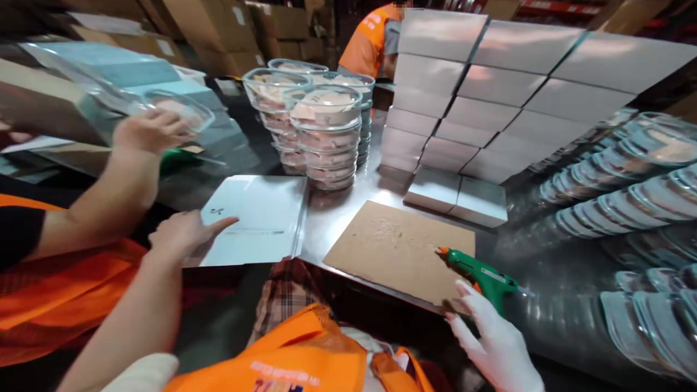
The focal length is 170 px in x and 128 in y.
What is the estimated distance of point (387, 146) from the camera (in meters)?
0.568

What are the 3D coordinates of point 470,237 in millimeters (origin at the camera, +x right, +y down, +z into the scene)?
(331, 151, 428)

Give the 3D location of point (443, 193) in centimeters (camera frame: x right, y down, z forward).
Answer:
(27.1, -1.1, 46.4)

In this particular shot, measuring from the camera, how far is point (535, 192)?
593 millimetres

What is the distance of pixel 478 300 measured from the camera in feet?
0.763

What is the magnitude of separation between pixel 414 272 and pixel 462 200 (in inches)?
10.98

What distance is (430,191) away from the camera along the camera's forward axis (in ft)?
1.545

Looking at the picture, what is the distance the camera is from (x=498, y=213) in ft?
1.340

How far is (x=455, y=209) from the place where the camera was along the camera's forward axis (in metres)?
0.444

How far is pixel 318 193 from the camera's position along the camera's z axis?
2.024 feet

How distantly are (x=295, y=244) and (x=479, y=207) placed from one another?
0.483 meters

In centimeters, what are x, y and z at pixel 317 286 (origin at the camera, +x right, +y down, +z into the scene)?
(-8.9, 35.3, 52.9)

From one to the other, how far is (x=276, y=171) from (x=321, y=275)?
49.4cm

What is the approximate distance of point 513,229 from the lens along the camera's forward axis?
0.683 metres

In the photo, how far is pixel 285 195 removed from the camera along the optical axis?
0.490 meters
